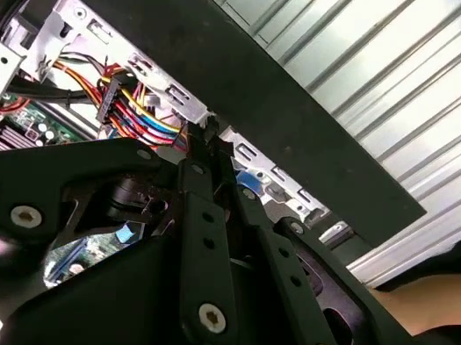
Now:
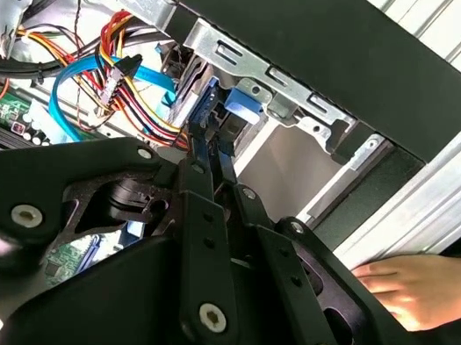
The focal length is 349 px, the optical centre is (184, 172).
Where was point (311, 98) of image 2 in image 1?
[300, 191]
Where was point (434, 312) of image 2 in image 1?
hidden
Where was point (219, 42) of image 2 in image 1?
[241, 144]
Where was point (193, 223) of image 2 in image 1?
on the gripper
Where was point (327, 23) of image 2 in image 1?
[322, 147]
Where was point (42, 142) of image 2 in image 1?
hidden
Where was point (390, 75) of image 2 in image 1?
[360, 187]
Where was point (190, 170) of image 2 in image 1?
on the gripper
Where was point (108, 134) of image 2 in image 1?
hidden
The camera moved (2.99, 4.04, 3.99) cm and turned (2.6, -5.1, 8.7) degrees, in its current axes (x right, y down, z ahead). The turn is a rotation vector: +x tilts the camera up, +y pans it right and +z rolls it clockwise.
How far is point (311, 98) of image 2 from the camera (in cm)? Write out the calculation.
Same point in image 1: (300, 191)
Lens distortion: small
Without the rotation = (300, 191) rotated by (-2.6, 5.1, -8.7) degrees = (339, 187)
Disparity in y = 187 - 98 = 89 px
Pixels from centre = 187 - 172 = 15 px
Depth = (focal length · move down - pixels from centre · move ahead) / disparity = (349 · 4.04 - 15 · 3.99) / 89 = (1409.96 - 59.85) / 89 = 1350.11 / 89 = 15.2 cm
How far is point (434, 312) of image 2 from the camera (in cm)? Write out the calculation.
Same point in image 1: hidden, so can't triangulate
Estimated depth ≈ 37.5 cm
